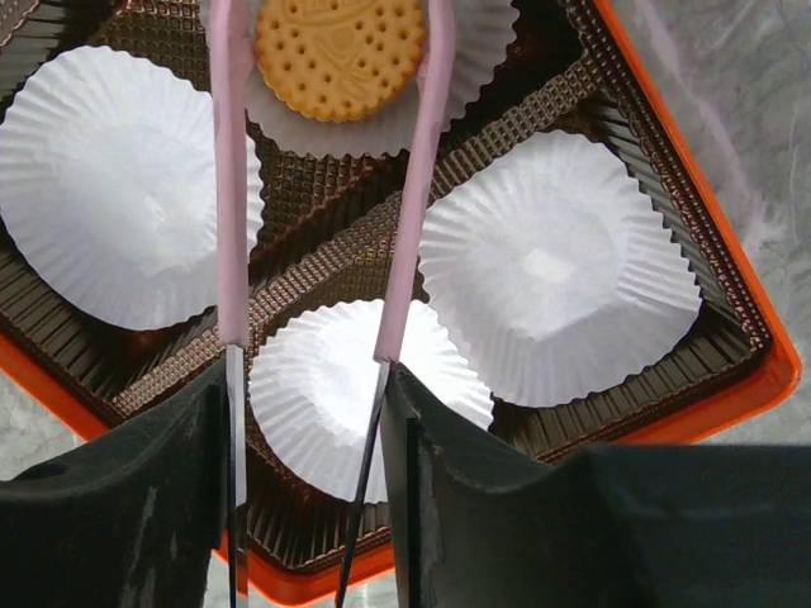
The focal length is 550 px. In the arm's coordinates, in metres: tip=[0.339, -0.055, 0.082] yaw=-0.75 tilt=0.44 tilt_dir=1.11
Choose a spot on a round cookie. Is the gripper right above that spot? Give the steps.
Round cookie: at (337, 47)
Going straight down, the gripper lands at: (340, 287)
Gap right in the picture ≈ 0.004 m
Gap up in the picture ≈ 0.079 m
Picture right, in the arm's axes = (cos(yaw), sin(yaw)) = (cos(-0.75), sin(-0.75)) = (0.732, -0.682)
Picture up, in the arm's axes = (-sin(yaw), cos(yaw)) = (0.682, 0.732)
Move = gap right × picture right + gap up × picture up = 0.004 × (0.732, -0.682) + 0.079 × (0.682, 0.732) = (0.057, 0.055) m
Target = tip + move = (0.339, -0.055) + (0.057, 0.055) = (0.396, 0.000) m
Distance to move = √(0.057² + 0.055²) = 0.079 m
Lined up (within 0.02 m)? 0.079 ≥ 0.02, so no
